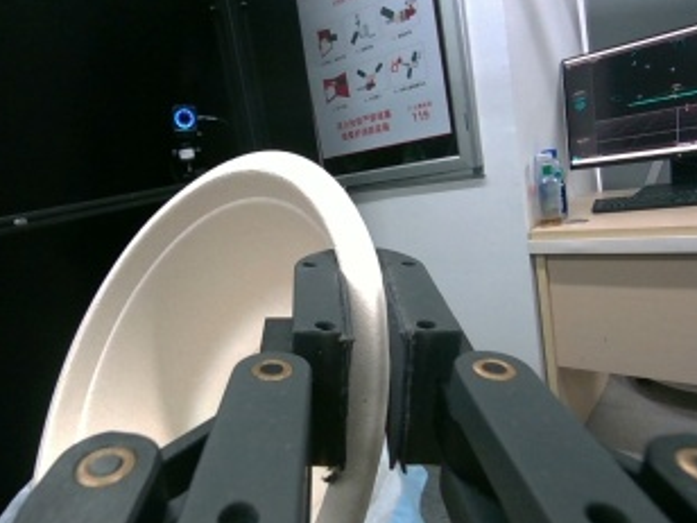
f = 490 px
Input: Let me know the depth of pixel [485, 270]. Use feet. Round it. Digits only.
Output: 5
Input: Let me know the depth of pixel [607, 388]. Use feet. Round it. Digits only.
Output: 6
Input: Let me know the depth of pixel [573, 152]. Use feet. Round it. Digits only.
Output: 6
Input: Let me know the depth of pixel [571, 216]. Use feet. Round it. Digits only.
Output: 5
Input: Let me know the depth of pixel [591, 322]. Use feet. Round it. Digits only.
Output: 5
Input: Let me know the depth of pixel [152, 66]. Use feet. Round it. Digits only.
Output: 4
Input: Can you tell how far pixel [320, 118] is from the camera? Use feet. Round it. Digits only.
Output: 6
